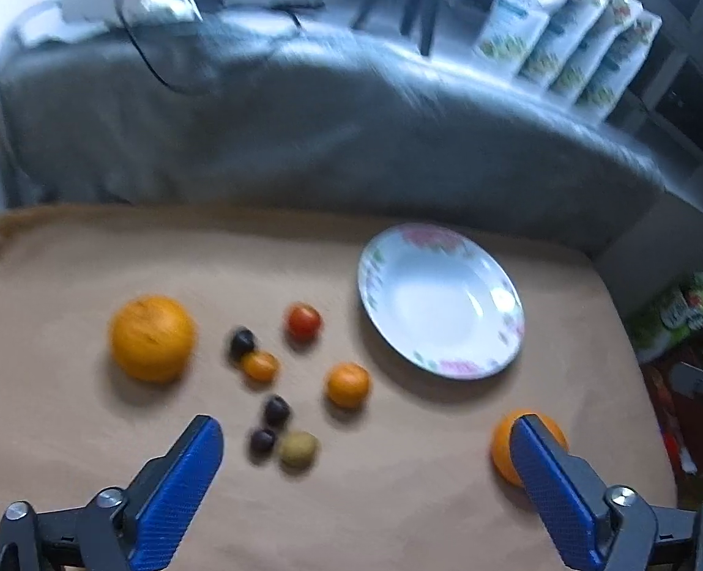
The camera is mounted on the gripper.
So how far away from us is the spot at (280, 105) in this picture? 27.1 centimeters
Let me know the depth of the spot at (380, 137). 29.7 centimeters
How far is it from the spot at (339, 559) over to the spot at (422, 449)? 10.7 centimeters
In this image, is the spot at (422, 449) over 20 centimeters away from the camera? yes
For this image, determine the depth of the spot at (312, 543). 20.7 centimeters
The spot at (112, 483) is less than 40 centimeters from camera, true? yes
